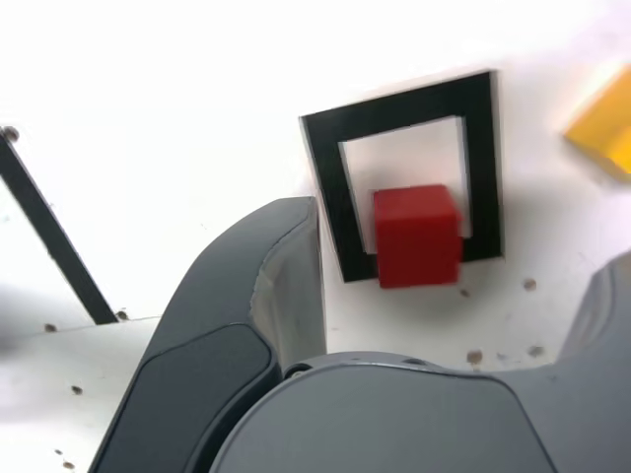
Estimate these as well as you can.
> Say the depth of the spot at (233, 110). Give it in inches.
~8.0 in.
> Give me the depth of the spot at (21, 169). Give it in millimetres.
~232 mm.
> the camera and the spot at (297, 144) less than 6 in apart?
No.
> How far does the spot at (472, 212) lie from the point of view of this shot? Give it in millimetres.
~217 mm.
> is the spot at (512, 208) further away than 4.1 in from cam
Yes.
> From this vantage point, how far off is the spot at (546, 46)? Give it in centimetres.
~17.7 cm.
